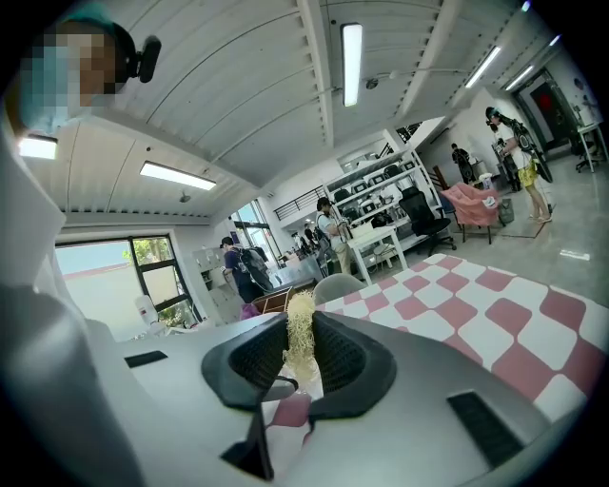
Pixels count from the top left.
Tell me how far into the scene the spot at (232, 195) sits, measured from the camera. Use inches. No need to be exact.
136
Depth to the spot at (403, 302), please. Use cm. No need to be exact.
31
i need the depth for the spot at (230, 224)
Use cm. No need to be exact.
470
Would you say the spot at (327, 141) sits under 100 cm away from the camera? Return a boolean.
False
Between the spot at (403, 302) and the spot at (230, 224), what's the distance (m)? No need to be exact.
5.23
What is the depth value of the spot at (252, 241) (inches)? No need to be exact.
190
